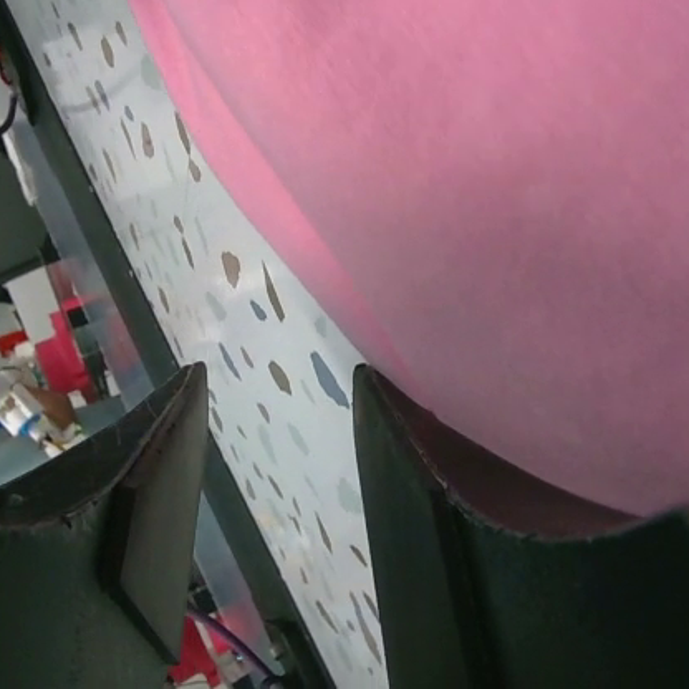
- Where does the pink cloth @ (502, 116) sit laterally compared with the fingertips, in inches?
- The TCP must translate sideways to align with the pink cloth @ (502, 116), by 1.1 in right.
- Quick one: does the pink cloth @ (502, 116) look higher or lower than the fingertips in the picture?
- In the picture, the pink cloth @ (502, 116) appears higher than the fingertips.
